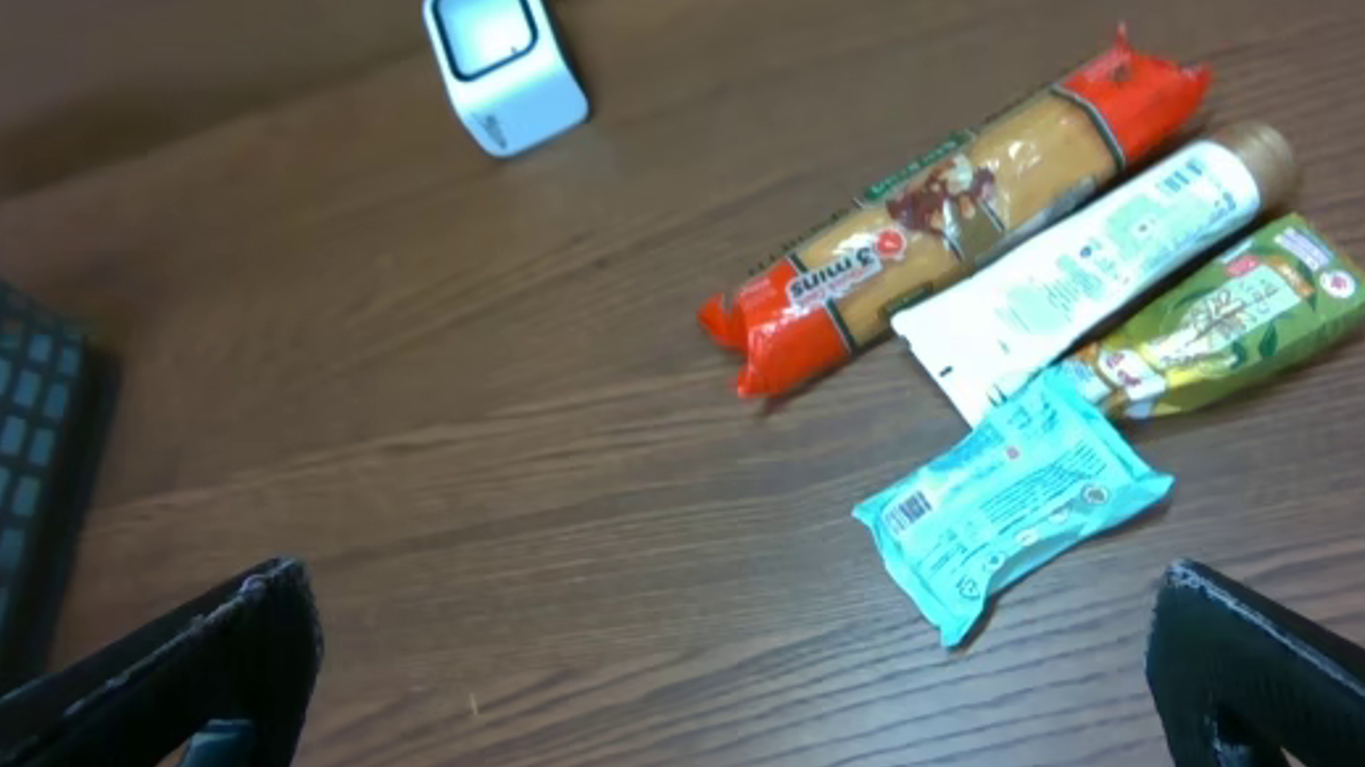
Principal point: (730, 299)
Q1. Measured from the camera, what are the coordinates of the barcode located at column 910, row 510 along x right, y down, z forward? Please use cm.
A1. (8.8, 10.3, 41.7)

